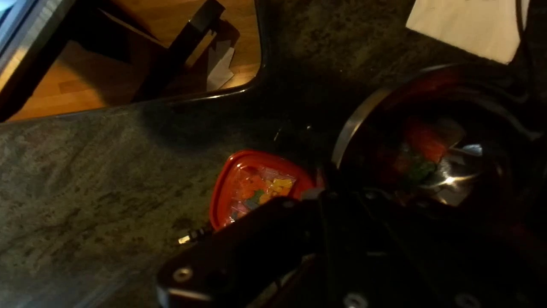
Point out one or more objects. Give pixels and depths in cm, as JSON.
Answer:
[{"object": "plug", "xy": [196, 235], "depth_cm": 50.7}]

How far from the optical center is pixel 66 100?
4.706 ft

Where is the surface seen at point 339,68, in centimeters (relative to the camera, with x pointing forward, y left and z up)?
(47.8, -9.7, 13.2)

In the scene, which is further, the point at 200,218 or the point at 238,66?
the point at 238,66

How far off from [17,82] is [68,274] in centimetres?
41.7

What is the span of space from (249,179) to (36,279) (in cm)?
42.0

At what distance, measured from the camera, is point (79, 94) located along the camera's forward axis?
1.428 m

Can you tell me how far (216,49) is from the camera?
4.526ft

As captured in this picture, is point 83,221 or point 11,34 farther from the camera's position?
point 11,34

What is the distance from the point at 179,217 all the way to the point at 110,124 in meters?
0.190

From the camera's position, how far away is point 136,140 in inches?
20.20

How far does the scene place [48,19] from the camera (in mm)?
621

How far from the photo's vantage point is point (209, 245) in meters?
0.099

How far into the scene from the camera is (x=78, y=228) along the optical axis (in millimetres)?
534

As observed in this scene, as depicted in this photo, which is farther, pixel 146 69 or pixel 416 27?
pixel 146 69

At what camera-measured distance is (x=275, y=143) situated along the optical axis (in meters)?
0.498

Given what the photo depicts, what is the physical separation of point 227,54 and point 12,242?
1.053 m

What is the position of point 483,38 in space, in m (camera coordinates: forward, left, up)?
(0.445, -0.295, 0.165)
